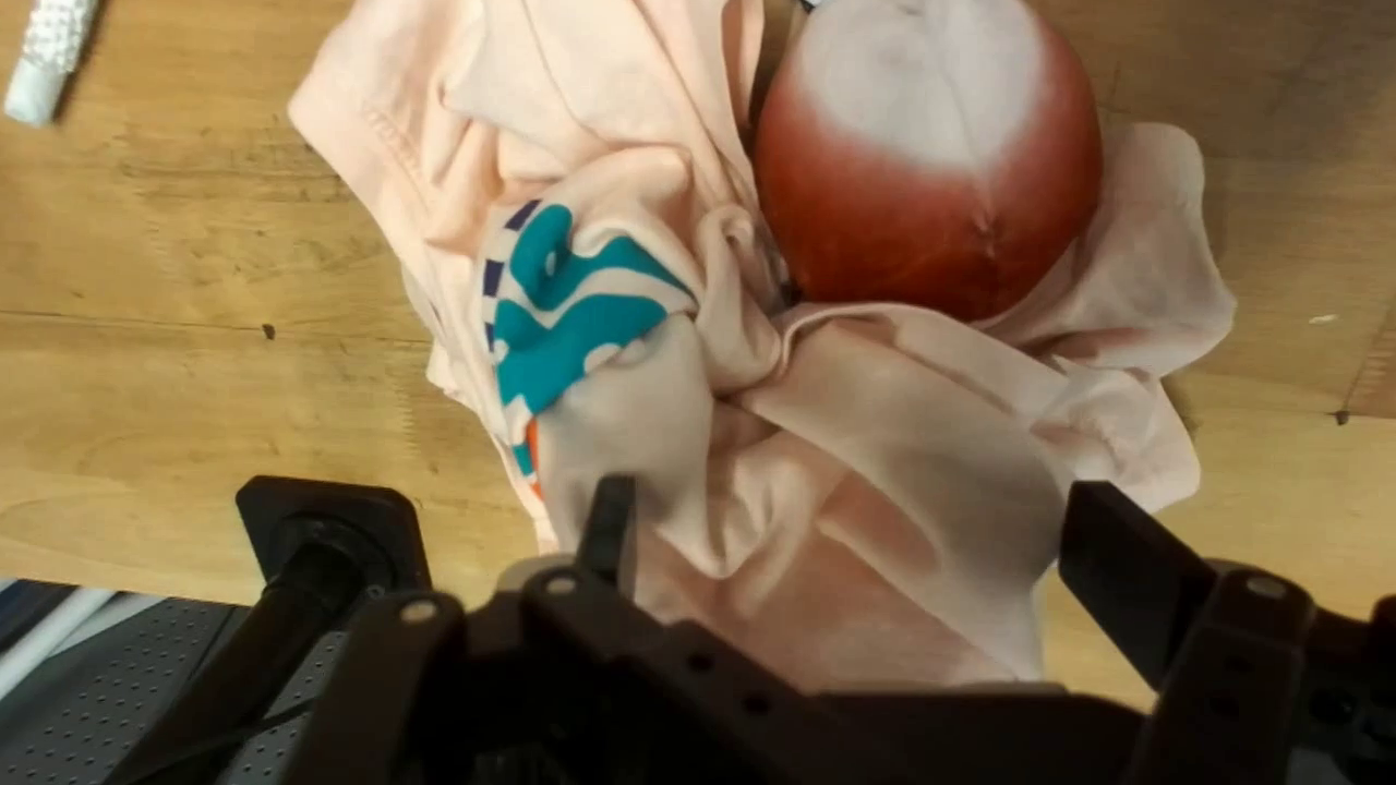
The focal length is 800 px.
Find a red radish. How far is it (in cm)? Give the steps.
Position in the image: (928, 134)
Opposite edges: (755, 160), (1102, 160)
Apparent size = 1102 - 755 = 347 px
True size ≈ 7.7 cm
Depth = focal length × true size / apparent size = 800 × 7.7 / 347 = 17.8 cm
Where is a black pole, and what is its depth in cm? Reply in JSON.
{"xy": [230, 693], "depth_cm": 27.6}
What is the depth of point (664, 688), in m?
0.086
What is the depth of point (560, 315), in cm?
17.3
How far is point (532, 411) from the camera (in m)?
0.170
